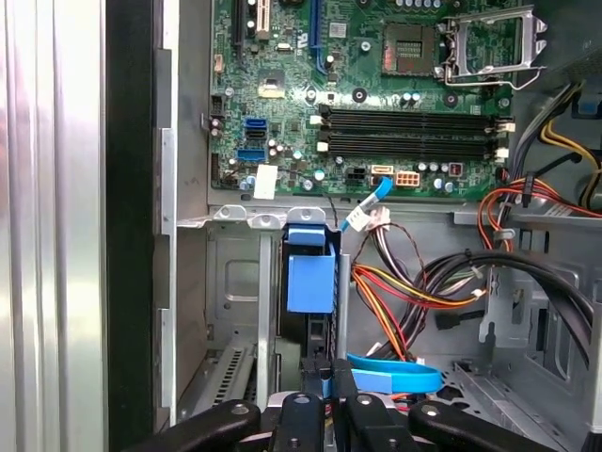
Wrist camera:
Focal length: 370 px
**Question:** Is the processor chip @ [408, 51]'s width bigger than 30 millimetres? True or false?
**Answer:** true

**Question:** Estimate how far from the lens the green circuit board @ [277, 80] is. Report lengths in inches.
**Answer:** about 11.8 inches

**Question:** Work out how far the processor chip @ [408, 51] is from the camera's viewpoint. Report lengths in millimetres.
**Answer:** about 298 millimetres

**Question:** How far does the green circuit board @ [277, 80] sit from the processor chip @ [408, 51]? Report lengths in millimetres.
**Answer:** about 109 millimetres

